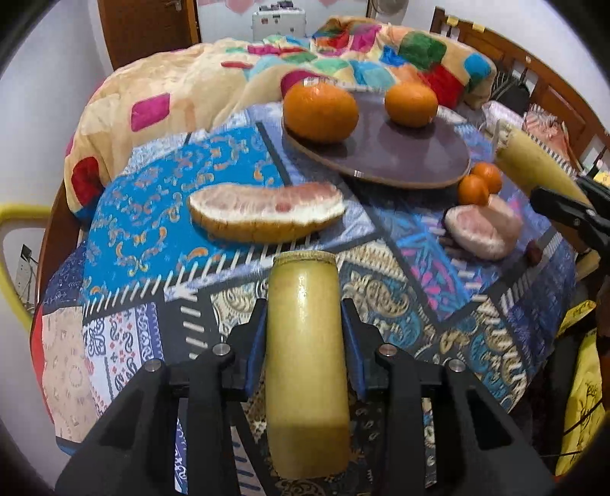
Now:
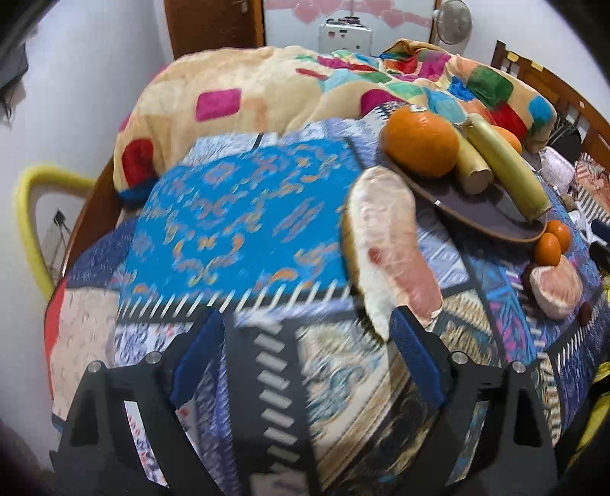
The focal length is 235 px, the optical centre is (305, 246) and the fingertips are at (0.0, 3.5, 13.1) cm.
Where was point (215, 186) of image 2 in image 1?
[144, 190]
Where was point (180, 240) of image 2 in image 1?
[120, 242]
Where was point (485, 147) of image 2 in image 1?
[394, 106]
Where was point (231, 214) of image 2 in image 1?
[157, 211]
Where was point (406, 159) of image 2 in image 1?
[306, 131]
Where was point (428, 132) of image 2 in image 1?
[320, 102]
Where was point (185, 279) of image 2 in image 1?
[126, 273]
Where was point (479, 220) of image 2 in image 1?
[384, 173]
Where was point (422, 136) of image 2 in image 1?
[313, 107]
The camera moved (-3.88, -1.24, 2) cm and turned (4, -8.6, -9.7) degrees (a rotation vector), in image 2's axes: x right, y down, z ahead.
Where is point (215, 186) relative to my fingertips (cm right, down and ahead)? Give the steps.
Same point in image 1: (144, 190)
Lens distortion: too large to triangulate
Estimated depth ~ 18.7 cm
Right of the camera ~ -7.7 cm
Down from the camera ~ -5.1 cm
From the fingertips = (right, down, depth) - fingertips = (-7.7, -5.1, 18.7) - (0.0, 3.5, 13.1) = (-7.7, -8.6, 5.6) cm
Is that point where the fingertips would close? no
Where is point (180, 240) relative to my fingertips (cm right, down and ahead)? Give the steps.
Same point in image 1: (120, 242)
Lens distortion: too large to triangulate
Estimated depth ~ 15.6 cm
Right of the camera ~ -9.3 cm
Down from the camera ~ -0.4 cm
From the fingertips = (right, down, depth) - fingertips = (-9.3, -0.4, 15.6) - (0.0, 3.5, 13.1) = (-9.3, -3.9, 2.5) cm
Is that point where the fingertips would close? no
